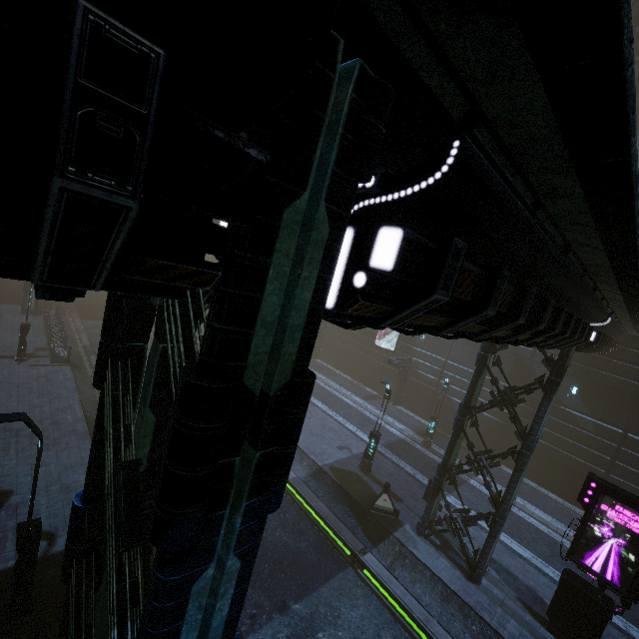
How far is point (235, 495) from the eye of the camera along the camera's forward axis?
2740 millimetres

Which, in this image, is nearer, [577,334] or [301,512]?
[577,334]

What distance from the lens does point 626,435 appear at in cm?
1984

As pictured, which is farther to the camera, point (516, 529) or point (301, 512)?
point (516, 529)

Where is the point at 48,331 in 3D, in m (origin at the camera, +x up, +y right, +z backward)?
(-0.95, -20.69, -24.39)

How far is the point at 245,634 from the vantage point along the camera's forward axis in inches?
401

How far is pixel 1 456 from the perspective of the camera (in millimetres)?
13000

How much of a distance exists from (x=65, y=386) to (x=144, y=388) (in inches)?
764

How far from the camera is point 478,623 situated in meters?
11.7

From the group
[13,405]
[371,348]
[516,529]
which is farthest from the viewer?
[371,348]

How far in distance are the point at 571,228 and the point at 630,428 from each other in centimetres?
2343

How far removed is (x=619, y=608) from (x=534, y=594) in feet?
10.4

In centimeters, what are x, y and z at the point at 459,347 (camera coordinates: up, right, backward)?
(-247, 1216, -2770)

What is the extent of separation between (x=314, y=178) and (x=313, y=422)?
22320 mm

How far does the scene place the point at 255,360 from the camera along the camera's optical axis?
7.61ft

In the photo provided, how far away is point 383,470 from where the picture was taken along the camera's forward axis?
1941 centimetres

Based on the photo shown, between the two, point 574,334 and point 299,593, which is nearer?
point 574,334

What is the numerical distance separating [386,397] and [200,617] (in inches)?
639

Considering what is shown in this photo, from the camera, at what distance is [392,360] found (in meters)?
27.9

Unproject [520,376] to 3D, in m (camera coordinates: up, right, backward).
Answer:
(-4.36, 15.29, -24.28)

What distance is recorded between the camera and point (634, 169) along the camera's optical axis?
2.57m

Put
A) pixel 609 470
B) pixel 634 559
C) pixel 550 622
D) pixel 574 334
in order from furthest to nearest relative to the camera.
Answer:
pixel 609 470
pixel 550 622
pixel 634 559
pixel 574 334

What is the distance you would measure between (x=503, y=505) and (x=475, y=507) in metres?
6.88
